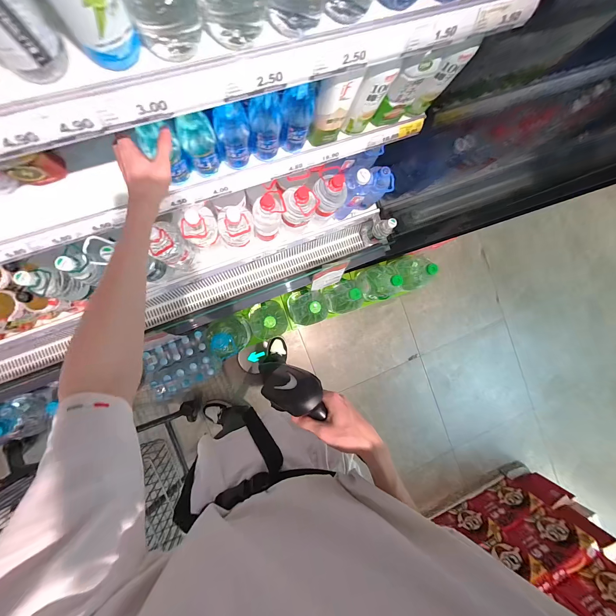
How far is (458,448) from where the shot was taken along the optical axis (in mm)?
1752

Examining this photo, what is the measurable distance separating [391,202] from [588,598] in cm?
164.9

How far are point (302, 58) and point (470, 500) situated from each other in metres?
1.950

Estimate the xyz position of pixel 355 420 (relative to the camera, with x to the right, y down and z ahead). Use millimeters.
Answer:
(70, 165, 403)

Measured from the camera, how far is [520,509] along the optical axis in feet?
4.531

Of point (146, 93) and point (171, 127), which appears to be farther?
point (171, 127)

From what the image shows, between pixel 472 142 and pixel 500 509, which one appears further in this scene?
pixel 500 509

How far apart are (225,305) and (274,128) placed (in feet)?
2.291

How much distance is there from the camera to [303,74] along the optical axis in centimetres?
37.7

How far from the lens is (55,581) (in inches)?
6.69

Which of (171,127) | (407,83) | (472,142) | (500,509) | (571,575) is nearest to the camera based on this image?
(171,127)

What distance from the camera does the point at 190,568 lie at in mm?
236

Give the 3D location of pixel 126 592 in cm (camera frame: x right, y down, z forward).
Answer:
(-13.6, 21.2, 20.5)

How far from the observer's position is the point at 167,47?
0.328 metres

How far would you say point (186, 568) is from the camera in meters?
0.235

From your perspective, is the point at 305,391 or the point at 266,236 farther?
the point at 266,236

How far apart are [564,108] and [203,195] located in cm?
114.4

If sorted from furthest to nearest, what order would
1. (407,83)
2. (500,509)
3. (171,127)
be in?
(500,509)
(407,83)
(171,127)

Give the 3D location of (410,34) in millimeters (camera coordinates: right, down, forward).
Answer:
(143, -381, 383)

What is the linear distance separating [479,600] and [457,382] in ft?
5.437

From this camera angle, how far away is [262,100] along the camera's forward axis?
1.601ft

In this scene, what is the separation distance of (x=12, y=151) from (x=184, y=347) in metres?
0.932

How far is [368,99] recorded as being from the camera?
534 mm
